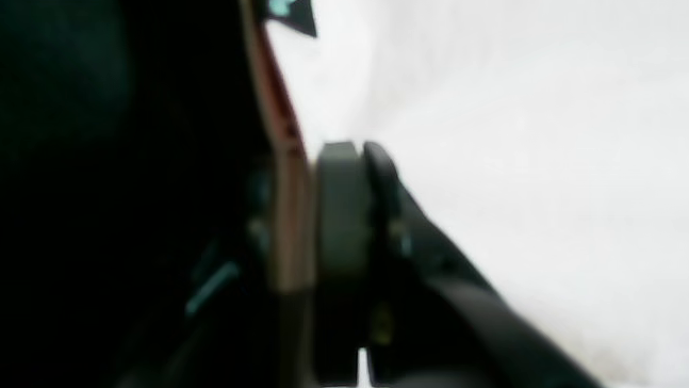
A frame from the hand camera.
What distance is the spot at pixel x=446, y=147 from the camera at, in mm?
Its depth is about 149 millimetres.

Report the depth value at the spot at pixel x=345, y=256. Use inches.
The camera is 3.8 inches from the spot at pixel x=345, y=256.

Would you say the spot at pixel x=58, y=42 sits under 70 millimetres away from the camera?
No

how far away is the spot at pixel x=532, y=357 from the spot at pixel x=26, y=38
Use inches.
approx 4.0 inches

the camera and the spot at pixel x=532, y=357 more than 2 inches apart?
Yes

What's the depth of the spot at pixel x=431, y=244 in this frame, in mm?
I'd estimate 90 millimetres.

